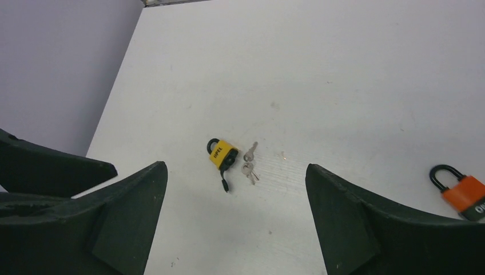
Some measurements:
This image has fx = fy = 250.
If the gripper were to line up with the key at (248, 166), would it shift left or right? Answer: right
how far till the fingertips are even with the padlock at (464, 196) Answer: 5.5 cm
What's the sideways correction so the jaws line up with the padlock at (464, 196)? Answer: 27.7 cm to the right
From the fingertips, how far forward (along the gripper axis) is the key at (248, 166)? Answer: 16.8 cm
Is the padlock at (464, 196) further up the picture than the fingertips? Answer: no
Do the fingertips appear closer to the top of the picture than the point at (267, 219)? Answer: yes
